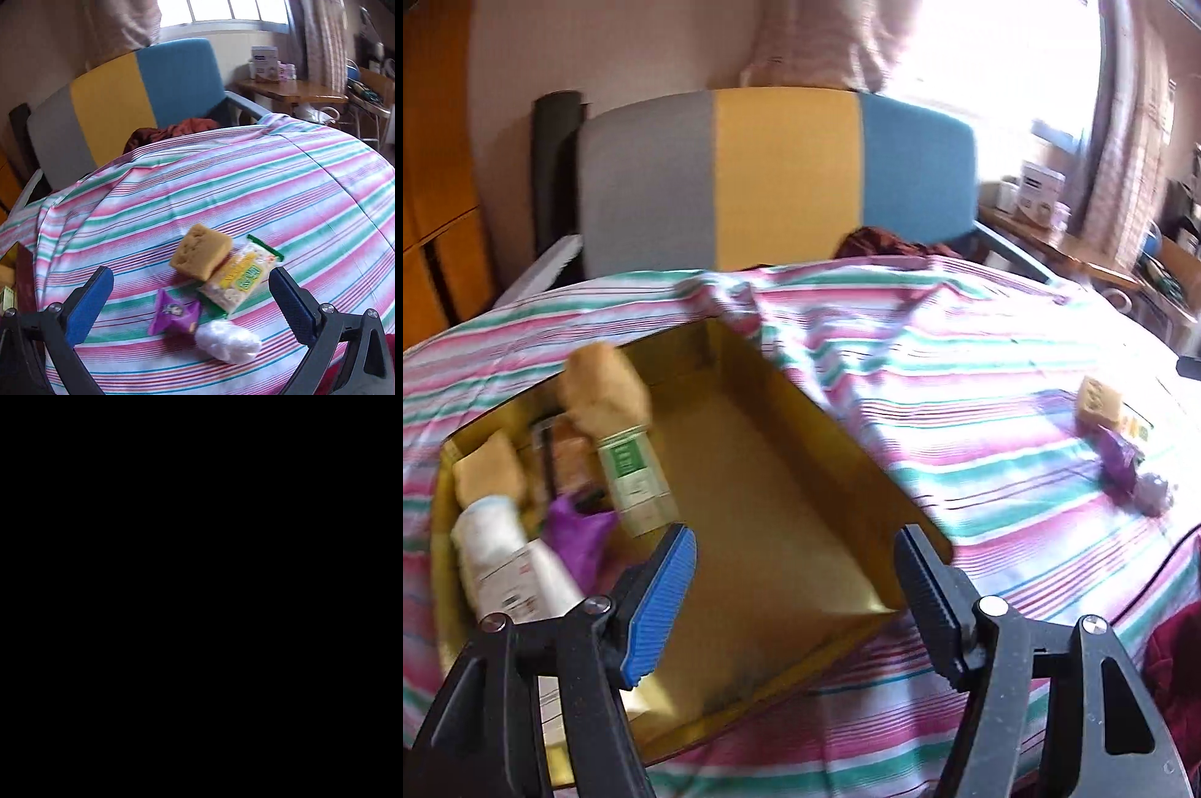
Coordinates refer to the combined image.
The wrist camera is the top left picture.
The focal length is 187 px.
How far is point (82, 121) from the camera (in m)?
0.762
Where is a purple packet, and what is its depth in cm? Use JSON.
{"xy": [175, 313], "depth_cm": 17.9}
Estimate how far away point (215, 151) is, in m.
0.436
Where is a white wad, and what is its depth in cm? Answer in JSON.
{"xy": [228, 340], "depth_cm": 14.8}
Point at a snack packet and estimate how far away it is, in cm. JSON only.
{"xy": [240, 279], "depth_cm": 20.5}
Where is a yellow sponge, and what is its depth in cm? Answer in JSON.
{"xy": [201, 255], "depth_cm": 22.7}
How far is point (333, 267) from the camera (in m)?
0.195
